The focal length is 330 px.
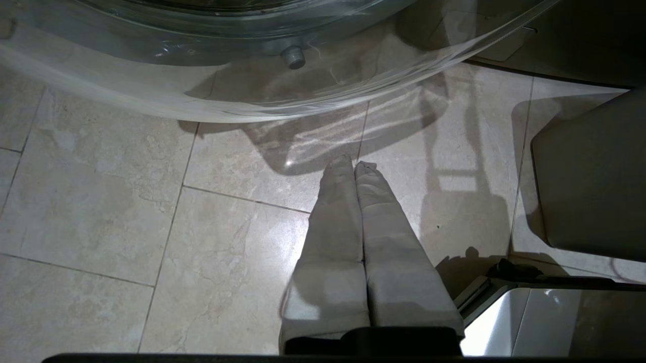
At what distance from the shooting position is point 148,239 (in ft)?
2.162

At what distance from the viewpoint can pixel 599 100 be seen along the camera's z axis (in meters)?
0.695

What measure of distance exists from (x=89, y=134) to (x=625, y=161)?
0.944 meters

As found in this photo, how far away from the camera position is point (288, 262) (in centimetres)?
65.9

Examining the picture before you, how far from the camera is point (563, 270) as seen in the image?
2.151ft

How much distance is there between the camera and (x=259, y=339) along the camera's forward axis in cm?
64.0

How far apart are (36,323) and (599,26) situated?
1.155 metres

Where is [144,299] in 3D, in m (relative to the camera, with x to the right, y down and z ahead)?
(-0.349, 0.224, 0.647)

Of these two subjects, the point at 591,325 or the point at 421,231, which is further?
the point at 421,231

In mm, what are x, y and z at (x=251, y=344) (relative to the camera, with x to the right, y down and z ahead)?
(-136, 309, 639)

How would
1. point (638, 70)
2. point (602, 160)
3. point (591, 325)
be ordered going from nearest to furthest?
point (591, 325) → point (602, 160) → point (638, 70)

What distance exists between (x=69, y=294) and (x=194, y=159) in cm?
36.3

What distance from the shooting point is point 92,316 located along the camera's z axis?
2.117 ft

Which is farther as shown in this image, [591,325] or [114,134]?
[114,134]

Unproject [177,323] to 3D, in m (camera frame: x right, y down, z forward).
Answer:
(-0.282, 0.269, 0.643)

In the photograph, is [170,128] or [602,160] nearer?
[602,160]

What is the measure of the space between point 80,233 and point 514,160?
2.970 ft

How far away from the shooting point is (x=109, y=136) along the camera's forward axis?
68.3 centimetres

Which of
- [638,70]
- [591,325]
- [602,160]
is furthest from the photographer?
[638,70]

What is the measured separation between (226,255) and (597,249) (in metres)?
0.653

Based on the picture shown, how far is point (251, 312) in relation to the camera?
646mm

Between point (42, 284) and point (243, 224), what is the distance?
1.370 ft

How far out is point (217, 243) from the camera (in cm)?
65.9
